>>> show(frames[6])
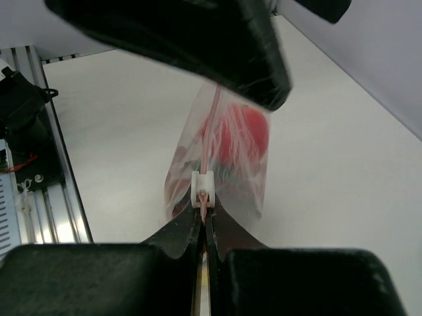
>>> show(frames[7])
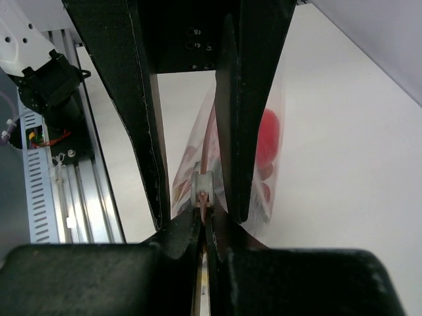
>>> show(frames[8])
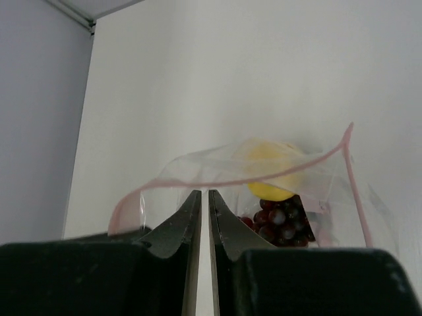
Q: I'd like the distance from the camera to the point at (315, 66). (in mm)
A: 391 mm
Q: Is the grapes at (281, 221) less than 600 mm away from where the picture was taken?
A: yep
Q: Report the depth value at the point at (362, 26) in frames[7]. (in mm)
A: 700 mm
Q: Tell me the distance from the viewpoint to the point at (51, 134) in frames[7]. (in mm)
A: 480 mm
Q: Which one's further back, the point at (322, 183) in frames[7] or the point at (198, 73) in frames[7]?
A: the point at (198, 73) in frames[7]
